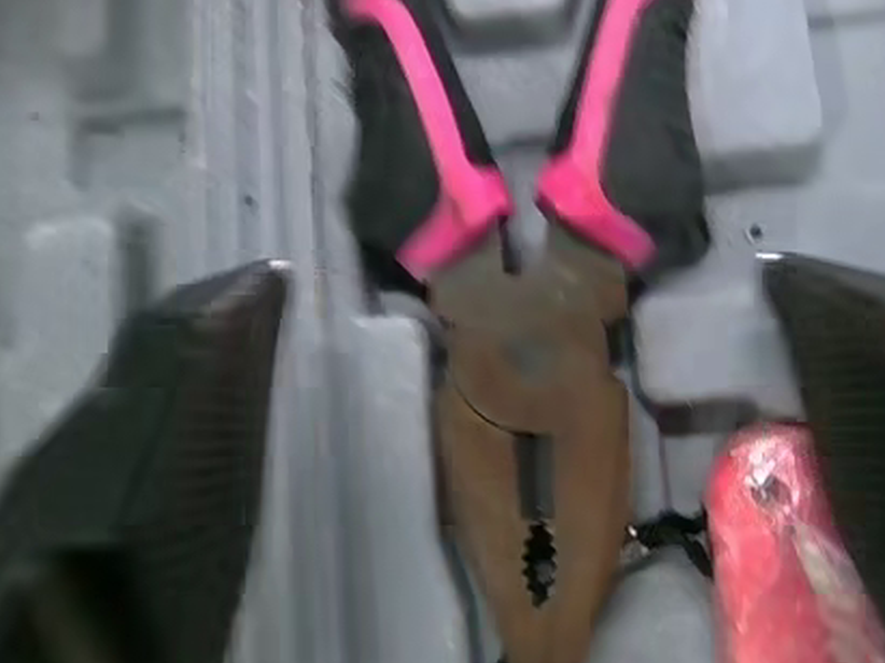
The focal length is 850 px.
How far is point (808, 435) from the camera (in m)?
0.10
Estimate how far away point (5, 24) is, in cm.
14.8
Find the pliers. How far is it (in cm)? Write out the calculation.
Pixel: (530, 403)
Edge pixels: (349, 191), (699, 184)
Apparent size = sqrt((699 - 349)^2 + (191 - 184)^2) = 350 px
Real size ≈ 4.8 cm
Depth = focal length * real size / apparent size = 850 * 4.8 / 350 = 11.7 cm
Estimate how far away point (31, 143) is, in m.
0.14
